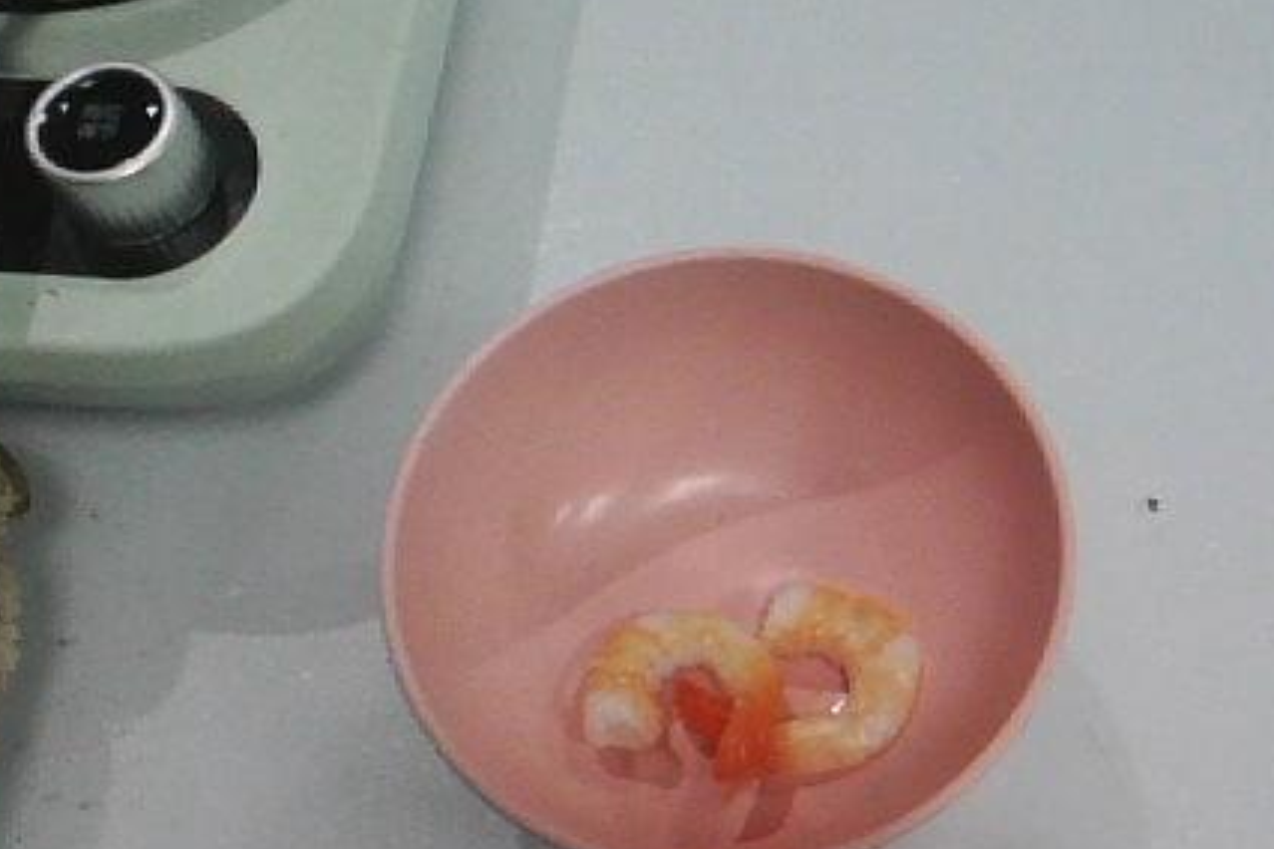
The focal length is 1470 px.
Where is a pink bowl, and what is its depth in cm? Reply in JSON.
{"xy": [704, 431], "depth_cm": 33.8}
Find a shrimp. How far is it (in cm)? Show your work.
Pixel: (823, 620)
Edge pixels: (835, 588), (855, 763)
Size in the image = sqrt((855 - 835)**2 + (763 - 588)**2) = 176 px
True size ~ 4.0 cm
Distance = focal length * true size / size in the image = 1470 * 4.0 / 176 = 33.4 cm
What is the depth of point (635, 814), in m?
0.307
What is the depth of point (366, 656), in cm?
34.6
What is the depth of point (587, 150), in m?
0.399
